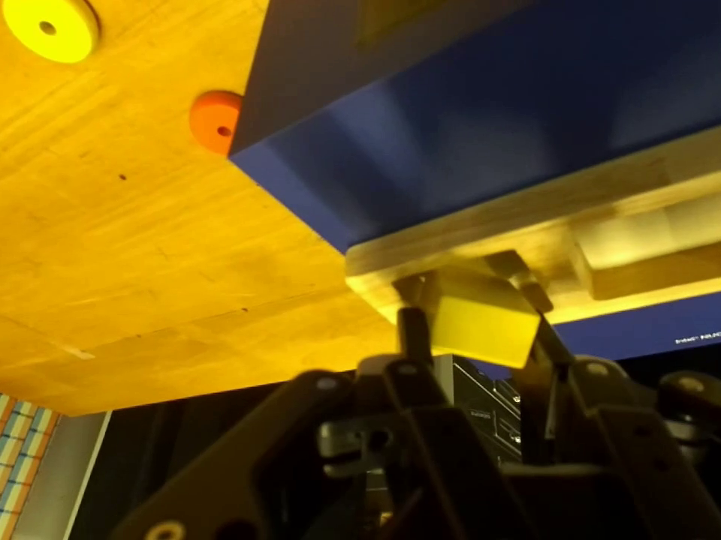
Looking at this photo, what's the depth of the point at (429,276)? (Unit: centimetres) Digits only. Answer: 16.6
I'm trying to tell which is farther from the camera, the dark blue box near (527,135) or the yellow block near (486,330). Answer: yellow block
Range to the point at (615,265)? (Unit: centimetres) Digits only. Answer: 16.7
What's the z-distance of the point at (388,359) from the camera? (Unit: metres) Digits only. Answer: 0.143
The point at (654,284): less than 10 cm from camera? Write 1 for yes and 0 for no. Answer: 0
